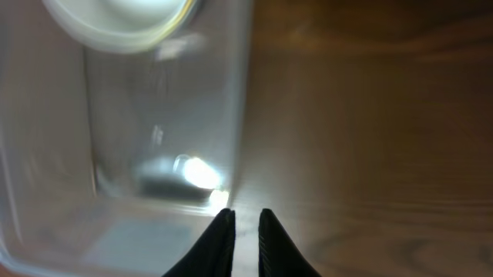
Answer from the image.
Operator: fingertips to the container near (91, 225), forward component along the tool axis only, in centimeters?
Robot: Close to 15.8 cm.
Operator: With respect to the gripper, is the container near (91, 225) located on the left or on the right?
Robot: Left, no doubt.
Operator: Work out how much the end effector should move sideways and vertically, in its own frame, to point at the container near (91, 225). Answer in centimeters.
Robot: It's 18.9 cm to the left and 15.4 cm down.
